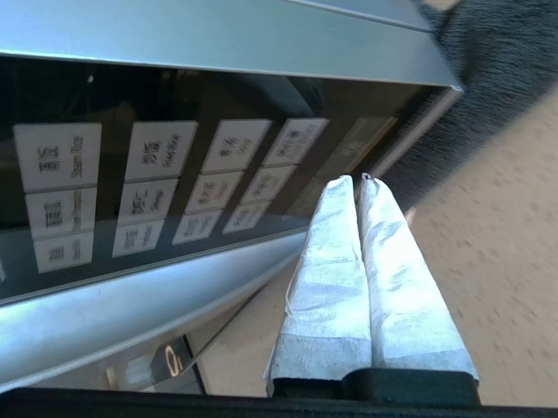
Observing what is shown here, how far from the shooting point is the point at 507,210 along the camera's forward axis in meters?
0.15

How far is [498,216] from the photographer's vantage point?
0.15 m

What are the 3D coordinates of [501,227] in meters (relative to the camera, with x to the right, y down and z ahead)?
(0.095, 0.008, 0.151)

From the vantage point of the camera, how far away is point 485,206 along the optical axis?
6.11 inches

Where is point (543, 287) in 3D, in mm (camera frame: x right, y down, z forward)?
(108, 32, 142)

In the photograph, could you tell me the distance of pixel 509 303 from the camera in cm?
15.4

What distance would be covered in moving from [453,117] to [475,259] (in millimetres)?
65

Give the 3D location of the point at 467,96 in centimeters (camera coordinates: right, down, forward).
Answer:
(7.8, -4.7, 14.8)

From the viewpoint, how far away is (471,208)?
0.528 ft

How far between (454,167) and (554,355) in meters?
0.09

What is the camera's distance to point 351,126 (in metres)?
0.13

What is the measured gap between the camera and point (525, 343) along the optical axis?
0.497 ft

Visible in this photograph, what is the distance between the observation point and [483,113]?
0.15 metres

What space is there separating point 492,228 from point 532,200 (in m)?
0.02

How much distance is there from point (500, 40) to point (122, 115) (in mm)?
133

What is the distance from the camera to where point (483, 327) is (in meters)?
0.17

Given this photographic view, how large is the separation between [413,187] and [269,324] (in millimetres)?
192

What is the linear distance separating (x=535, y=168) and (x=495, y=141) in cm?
1.9
